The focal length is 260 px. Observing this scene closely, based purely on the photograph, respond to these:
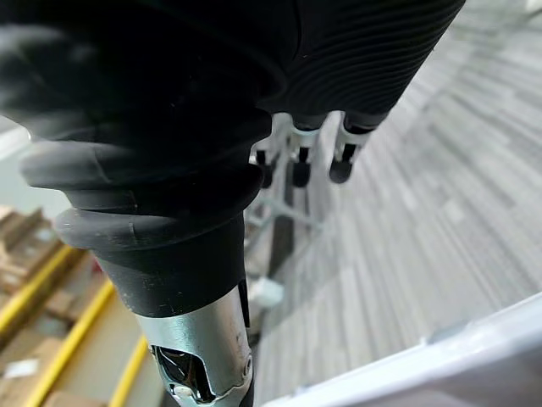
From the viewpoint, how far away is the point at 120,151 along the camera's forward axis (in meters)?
0.051

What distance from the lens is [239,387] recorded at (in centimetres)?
9.6

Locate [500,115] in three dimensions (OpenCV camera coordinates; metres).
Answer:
(0.715, -0.297, 0.764)

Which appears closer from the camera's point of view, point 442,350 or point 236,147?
point 236,147

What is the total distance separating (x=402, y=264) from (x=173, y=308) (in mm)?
896

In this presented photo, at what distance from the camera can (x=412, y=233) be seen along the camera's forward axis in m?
0.842

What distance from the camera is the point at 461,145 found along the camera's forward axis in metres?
0.824

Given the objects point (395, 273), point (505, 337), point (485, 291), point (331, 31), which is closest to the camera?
point (331, 31)

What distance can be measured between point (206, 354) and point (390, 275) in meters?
0.892

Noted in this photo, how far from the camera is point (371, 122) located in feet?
0.348

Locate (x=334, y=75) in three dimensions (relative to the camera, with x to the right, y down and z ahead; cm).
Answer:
(2.0, -4.0, 7.4)

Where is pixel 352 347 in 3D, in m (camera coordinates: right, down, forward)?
(0.296, 0.447, 0.859)

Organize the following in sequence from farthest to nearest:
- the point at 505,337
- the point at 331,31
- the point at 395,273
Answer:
1. the point at 395,273
2. the point at 505,337
3. the point at 331,31

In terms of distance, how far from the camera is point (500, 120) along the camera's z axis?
2.483 ft

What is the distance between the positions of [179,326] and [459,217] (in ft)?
2.888

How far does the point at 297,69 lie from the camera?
72mm

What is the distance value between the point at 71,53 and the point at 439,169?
1025 millimetres

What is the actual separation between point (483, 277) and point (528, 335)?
67.0cm

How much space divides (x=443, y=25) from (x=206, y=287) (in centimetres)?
9.6

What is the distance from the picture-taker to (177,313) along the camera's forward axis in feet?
0.250

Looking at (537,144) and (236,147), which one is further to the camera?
(537,144)

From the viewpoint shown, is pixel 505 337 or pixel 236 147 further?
pixel 505 337

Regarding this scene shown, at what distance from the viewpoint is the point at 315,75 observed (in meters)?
0.075
